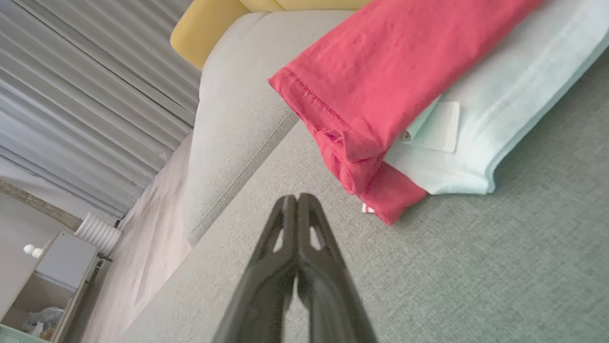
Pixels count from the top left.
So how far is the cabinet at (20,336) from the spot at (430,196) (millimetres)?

~2622 millimetres.

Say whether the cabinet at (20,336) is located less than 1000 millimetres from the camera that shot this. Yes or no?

No.

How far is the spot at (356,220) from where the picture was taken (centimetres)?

~22.7 centimetres.

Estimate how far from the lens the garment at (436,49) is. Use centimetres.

~18.6 centimetres.

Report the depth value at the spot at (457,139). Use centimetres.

~17.5 centimetres.

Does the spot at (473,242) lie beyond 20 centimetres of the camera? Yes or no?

No.

